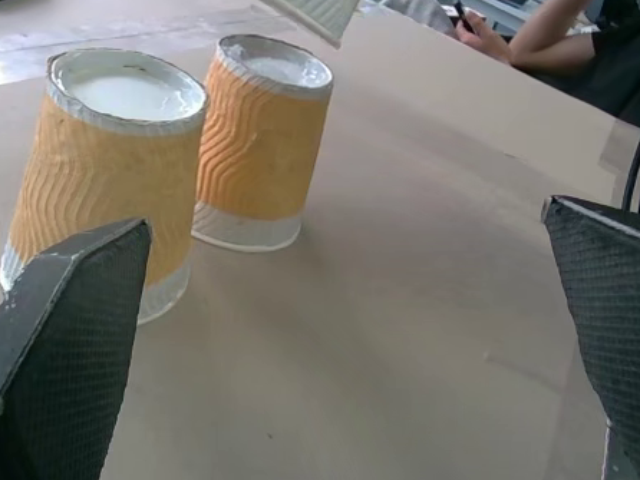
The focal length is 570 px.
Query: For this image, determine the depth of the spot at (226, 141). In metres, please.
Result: The distance between the lens and the spot at (226, 141) is 0.244 m.
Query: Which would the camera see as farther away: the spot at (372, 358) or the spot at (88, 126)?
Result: Between the spot at (372, 358) and the spot at (88, 126), the more distant from the lens is the spot at (372, 358).
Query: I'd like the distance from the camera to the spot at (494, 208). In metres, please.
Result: From the lens, the spot at (494, 208) is about 0.389 m away.
